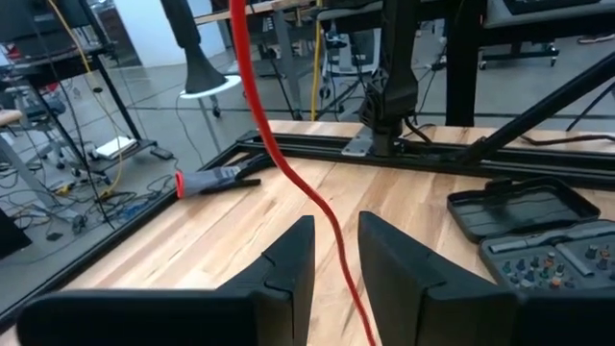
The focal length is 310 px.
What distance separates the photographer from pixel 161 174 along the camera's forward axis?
258.5 centimetres

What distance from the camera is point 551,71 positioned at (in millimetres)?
2745

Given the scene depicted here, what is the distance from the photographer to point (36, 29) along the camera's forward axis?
2087 millimetres

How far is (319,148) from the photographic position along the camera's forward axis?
0.681 m

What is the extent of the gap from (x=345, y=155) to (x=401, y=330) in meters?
0.561

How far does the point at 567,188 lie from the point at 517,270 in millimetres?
179

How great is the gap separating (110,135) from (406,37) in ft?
11.505

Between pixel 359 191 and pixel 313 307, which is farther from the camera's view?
pixel 359 191

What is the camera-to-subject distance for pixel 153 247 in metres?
0.523

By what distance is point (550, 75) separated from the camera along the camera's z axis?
2.685m

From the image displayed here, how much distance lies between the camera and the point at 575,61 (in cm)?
285.4

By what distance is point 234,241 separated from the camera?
1.627 ft

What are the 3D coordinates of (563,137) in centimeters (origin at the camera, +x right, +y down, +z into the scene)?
(45.3, -6.8, 54.9)

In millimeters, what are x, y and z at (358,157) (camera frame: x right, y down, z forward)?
(96, -37, 610)

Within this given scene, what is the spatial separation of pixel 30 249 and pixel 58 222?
265 mm

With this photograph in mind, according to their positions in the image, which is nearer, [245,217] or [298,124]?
[245,217]

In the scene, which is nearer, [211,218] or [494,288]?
[494,288]
